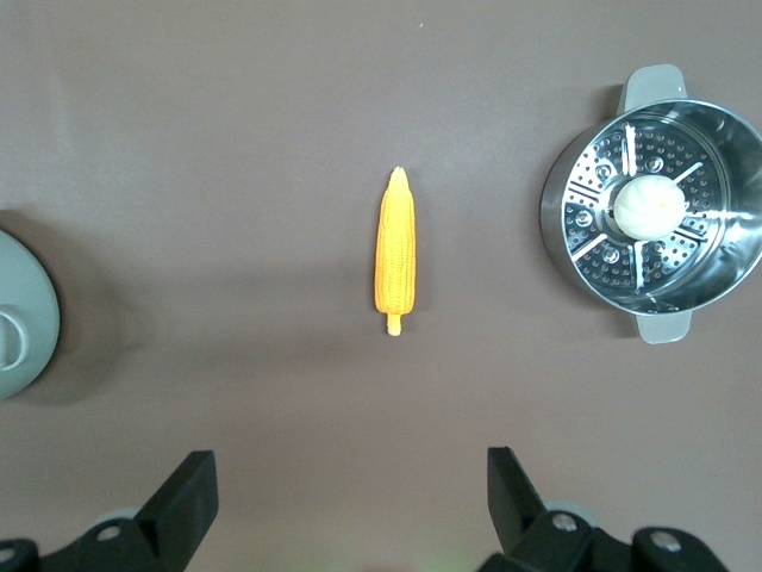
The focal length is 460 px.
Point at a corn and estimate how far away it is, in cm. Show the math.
Position in the image: (395, 244)
Endpoints: (395, 168), (395, 335)
Span in pixels = 335 − 168 = 167 px
Physical span ≈ 20.8 cm
Distance = focal length × physical span ÷ span in pixels = 460 × 20.8 ÷ 167 = 57.3 cm
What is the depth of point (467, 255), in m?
0.60
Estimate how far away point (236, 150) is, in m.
0.58
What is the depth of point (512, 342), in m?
0.62
